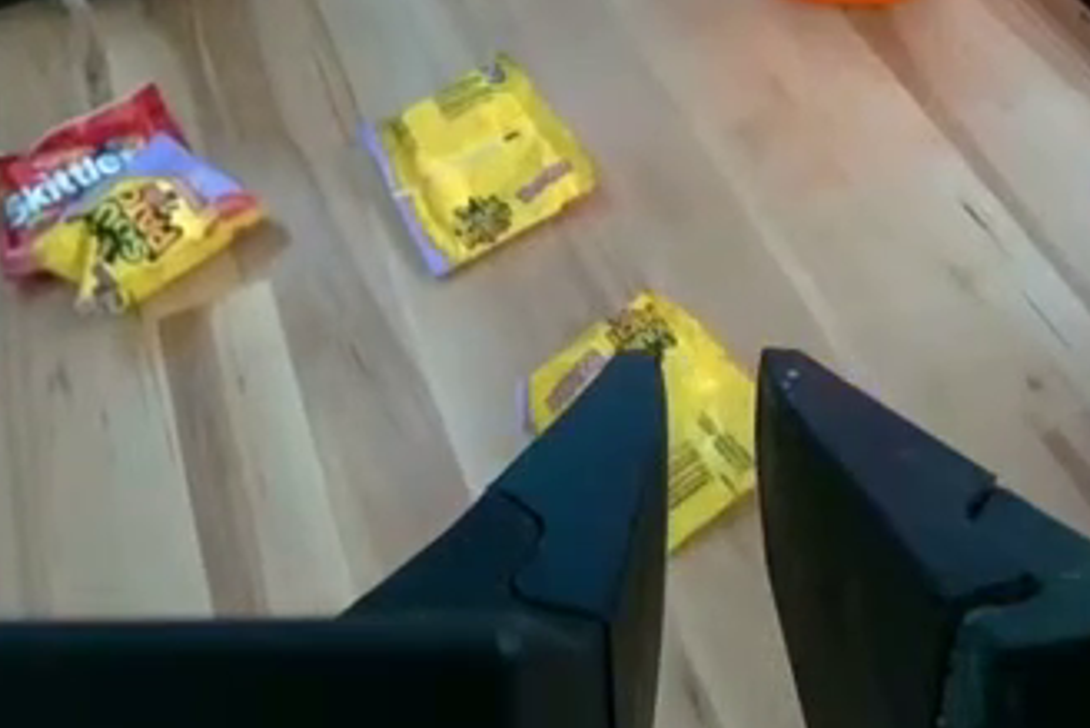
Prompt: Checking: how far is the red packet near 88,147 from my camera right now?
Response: 446 mm

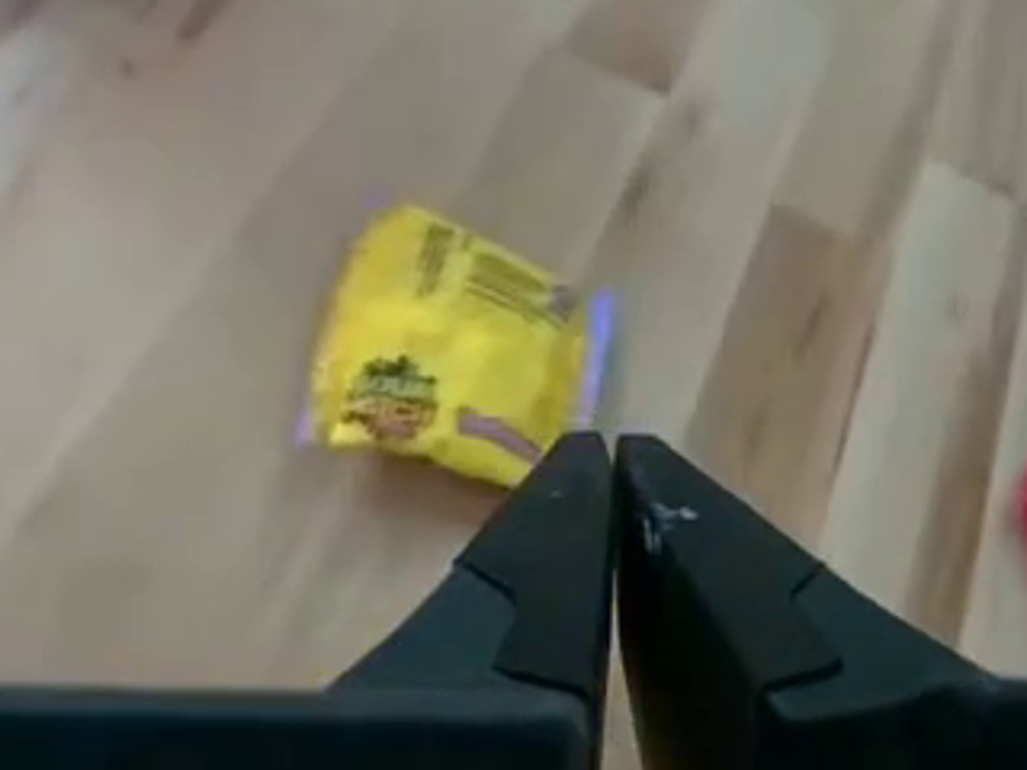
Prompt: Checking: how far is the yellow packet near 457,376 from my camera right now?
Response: 253 mm

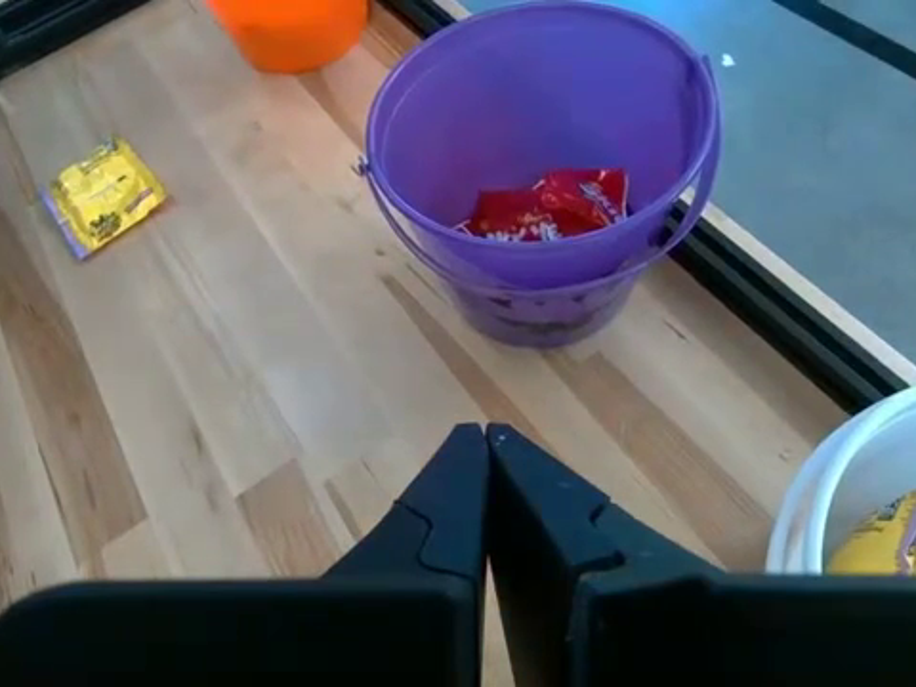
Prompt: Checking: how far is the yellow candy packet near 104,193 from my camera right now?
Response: 438 mm

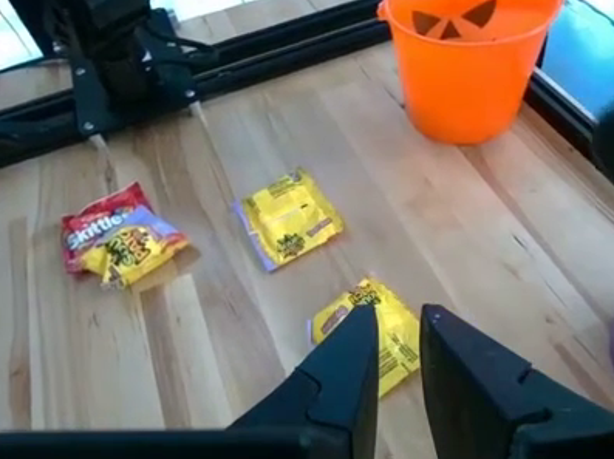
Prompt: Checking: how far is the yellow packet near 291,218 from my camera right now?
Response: 429 mm

